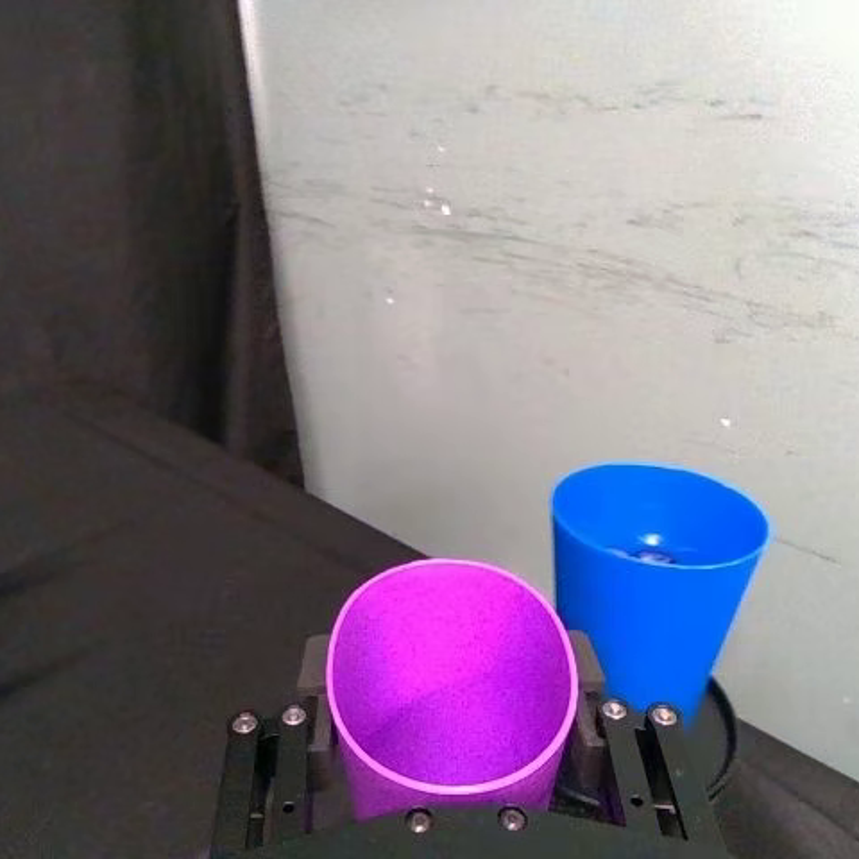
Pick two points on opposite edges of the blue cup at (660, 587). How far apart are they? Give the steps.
Real size ≈ 5.3 cm
Opposite edges: (555, 544), (732, 617)
Size in pixels = √((732 − 555)² + (617 − 544)²) = 191 px
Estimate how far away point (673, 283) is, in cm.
58.6
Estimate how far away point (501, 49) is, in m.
0.63
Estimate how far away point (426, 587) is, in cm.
16.7
